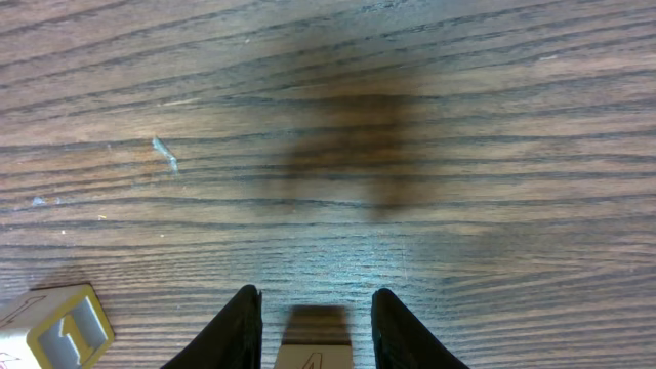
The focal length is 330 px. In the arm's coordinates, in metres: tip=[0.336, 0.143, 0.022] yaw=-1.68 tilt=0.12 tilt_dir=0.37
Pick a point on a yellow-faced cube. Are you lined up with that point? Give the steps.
Yellow-faced cube: pixel (55, 329)
Going straight down, the gripper lands at: (329, 252)
Gap right in the picture: about -0.098 m
Gap up in the picture: about -0.026 m
Picture right, in the arm's axes = (cos(yaw), sin(yaw)) = (cos(-1.68), sin(-1.68)) = (-0.109, -0.994)
Picture up, in the arm's axes = (-sin(yaw), cos(yaw)) = (0.994, -0.109)
Move = gap right * picture right + gap up * picture up = -0.098 * (-0.109, -0.994) + (-0.026) * (0.994, -0.109) = (-0.015, 0.100) m
Target = tip + move = (0.336, 0.143) + (-0.015, 0.100) = (0.321, 0.243) m
Distance to move = sqrt((-0.015)^2 + 0.100^2) = 0.101 m
Lined up (within 0.02 m)? 0.101 >= 0.02, so no
